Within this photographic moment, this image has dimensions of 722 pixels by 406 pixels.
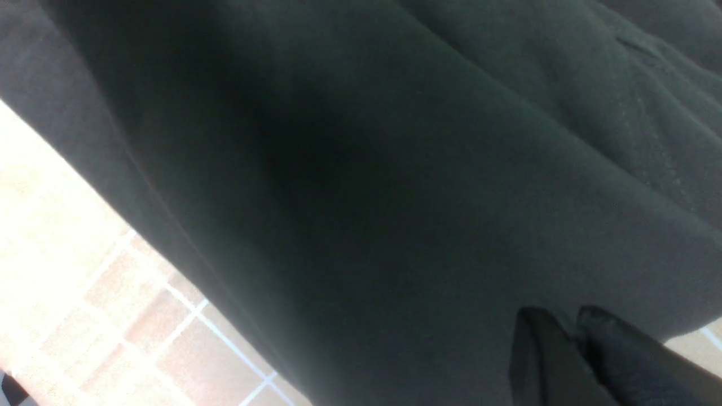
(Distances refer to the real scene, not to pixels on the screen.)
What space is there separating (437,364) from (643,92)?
5.43 inches

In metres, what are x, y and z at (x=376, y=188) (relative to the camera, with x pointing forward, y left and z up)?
(0.216, -0.002, 0.010)

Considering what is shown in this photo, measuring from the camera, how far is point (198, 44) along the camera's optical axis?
0.21 m

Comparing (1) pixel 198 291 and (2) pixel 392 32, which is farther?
(1) pixel 198 291

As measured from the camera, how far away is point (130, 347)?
0.864 feet

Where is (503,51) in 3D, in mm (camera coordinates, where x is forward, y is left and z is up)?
(208, -54, 65)

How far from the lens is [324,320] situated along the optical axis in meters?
0.22

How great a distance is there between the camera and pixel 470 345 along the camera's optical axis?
0.21 meters

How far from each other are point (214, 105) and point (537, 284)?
15.2cm

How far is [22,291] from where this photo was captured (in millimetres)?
271

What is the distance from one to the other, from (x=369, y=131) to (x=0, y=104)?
19.2 cm

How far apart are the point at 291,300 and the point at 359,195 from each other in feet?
0.18

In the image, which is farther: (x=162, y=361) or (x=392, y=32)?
(x=162, y=361)

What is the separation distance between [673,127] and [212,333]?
8.83 inches

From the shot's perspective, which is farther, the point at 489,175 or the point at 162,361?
the point at 162,361

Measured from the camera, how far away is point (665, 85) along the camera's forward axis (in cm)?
20.5

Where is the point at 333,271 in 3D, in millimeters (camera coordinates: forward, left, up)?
(219, 16, -25)

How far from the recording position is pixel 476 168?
0.684ft

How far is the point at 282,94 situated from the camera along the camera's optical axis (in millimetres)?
213

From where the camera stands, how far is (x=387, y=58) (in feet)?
0.68
